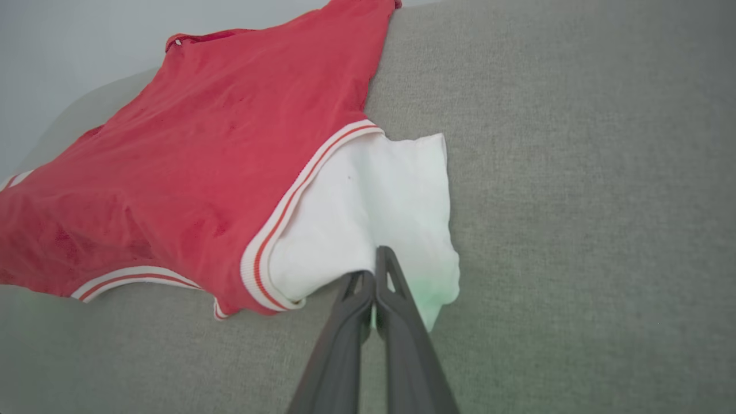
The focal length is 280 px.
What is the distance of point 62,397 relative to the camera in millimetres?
236

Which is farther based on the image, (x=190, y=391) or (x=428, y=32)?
(x=428, y=32)

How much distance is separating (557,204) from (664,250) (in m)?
0.052

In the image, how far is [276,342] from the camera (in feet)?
0.598

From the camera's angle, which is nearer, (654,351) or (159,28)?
(654,351)

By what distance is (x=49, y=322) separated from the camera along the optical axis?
0.274 m

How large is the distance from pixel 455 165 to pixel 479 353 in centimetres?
11.1

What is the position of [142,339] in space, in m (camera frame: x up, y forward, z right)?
(-0.105, 0.220, -0.176)

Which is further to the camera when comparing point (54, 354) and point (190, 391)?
point (54, 354)

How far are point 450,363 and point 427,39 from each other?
0.849 ft

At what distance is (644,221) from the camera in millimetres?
143

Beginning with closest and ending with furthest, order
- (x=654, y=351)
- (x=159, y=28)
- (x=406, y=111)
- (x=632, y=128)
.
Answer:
1. (x=654, y=351)
2. (x=632, y=128)
3. (x=406, y=111)
4. (x=159, y=28)

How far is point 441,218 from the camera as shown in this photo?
155 millimetres

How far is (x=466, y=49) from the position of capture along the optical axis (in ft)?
0.775

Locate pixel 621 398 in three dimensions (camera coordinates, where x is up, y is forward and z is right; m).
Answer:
(-0.084, 0.119, 0.113)

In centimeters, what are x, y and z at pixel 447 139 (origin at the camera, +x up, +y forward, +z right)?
(4.7, 19.9, 5.7)

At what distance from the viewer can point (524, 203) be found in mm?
165

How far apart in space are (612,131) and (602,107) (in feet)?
0.064

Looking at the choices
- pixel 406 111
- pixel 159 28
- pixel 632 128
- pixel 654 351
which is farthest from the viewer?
pixel 159 28

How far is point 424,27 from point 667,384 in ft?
0.986

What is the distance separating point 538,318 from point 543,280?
20mm

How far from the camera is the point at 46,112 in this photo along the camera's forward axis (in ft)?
2.671

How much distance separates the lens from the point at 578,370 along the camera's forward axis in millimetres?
128
